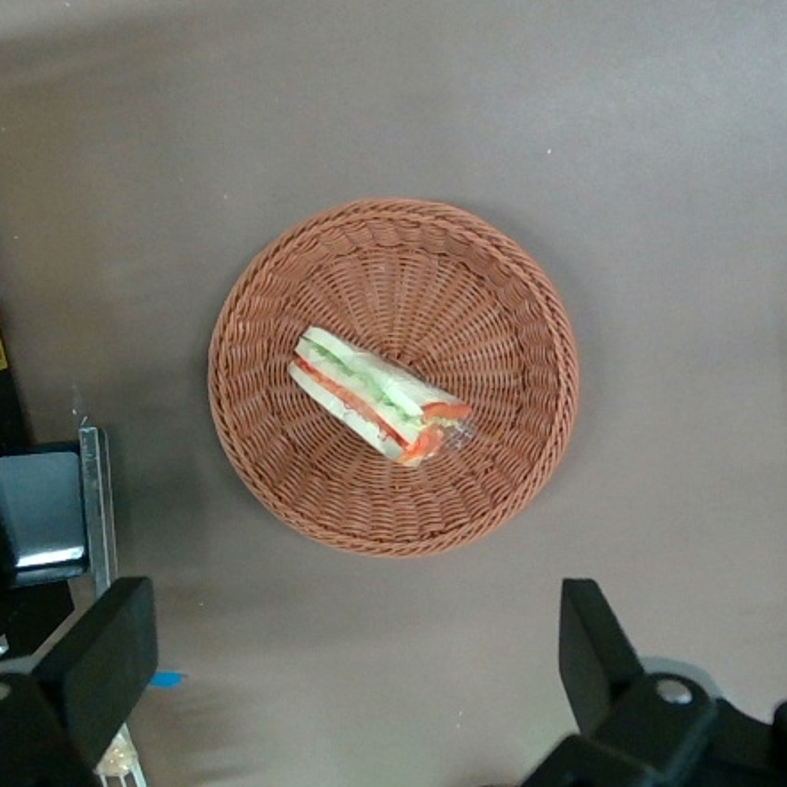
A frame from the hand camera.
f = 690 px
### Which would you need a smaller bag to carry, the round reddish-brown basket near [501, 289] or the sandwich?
the sandwich

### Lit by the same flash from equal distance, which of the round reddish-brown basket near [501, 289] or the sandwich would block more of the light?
the round reddish-brown basket

